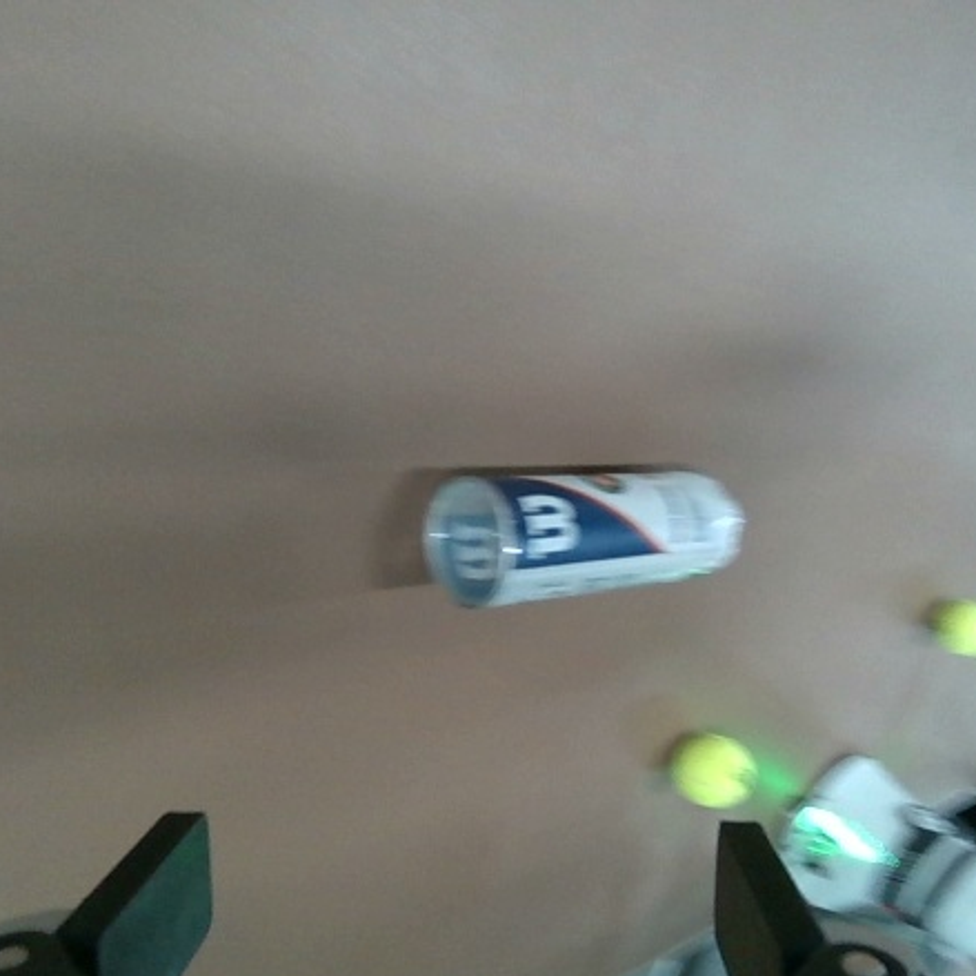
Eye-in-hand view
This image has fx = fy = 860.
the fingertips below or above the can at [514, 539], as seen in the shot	below
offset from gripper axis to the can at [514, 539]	right: 0.8 cm; up: 3.7 cm
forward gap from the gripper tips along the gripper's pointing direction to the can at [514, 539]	31.1 cm
